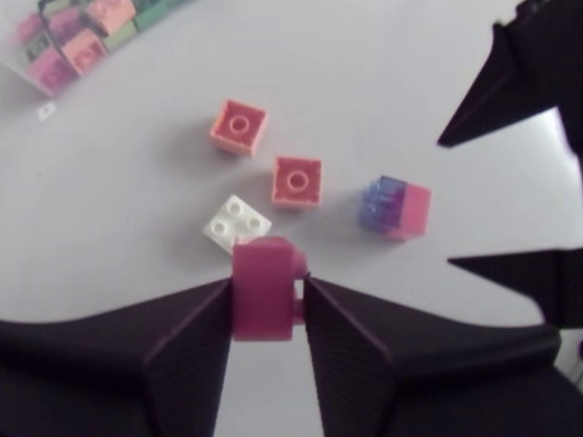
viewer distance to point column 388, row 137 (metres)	0.258
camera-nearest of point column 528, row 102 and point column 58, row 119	point column 528, row 102
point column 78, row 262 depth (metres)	0.221
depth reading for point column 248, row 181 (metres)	0.243
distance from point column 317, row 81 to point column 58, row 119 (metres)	0.227
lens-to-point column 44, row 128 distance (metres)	0.239
